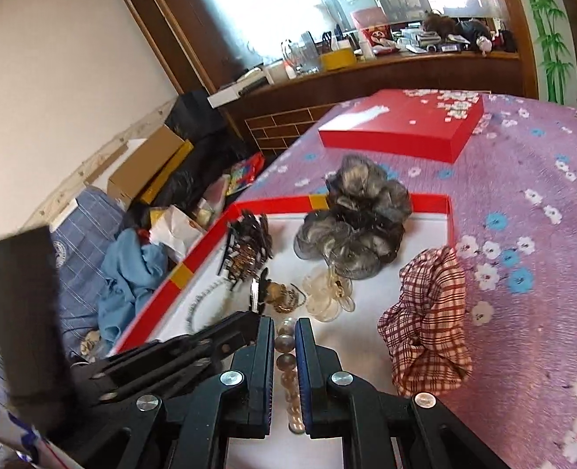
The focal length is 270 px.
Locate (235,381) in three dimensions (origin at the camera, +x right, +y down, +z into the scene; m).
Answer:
(-0.016, 0.045, 0.073)

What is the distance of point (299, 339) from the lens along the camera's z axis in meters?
0.103

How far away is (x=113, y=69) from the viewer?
43.83 inches

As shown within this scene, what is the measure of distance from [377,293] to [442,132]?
24.0 cm

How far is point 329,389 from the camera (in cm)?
7.4

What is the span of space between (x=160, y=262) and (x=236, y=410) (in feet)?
2.658

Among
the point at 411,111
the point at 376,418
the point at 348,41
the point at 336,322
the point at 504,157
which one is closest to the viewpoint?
the point at 376,418

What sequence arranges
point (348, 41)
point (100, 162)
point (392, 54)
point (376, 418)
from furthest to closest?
point (100, 162)
point (348, 41)
point (392, 54)
point (376, 418)

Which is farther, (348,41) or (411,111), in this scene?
(348,41)

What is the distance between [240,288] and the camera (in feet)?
0.854

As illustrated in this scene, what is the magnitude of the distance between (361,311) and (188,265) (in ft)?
0.658

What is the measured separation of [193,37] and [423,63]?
101.0 cm

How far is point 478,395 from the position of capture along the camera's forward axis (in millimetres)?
113

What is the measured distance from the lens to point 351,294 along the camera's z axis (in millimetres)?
207

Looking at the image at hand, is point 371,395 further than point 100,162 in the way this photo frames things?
No

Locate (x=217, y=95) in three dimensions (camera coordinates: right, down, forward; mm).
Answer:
(-302, -613, 1049)

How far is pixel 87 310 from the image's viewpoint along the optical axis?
898 mm

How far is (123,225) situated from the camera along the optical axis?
39.14 inches

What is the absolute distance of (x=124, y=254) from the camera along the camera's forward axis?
2.729 feet

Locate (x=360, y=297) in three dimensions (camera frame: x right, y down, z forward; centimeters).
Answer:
(5.6, 4.8, 20.1)

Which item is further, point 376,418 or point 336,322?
point 336,322

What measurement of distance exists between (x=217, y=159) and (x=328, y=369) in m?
1.141

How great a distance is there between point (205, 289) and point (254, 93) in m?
0.907
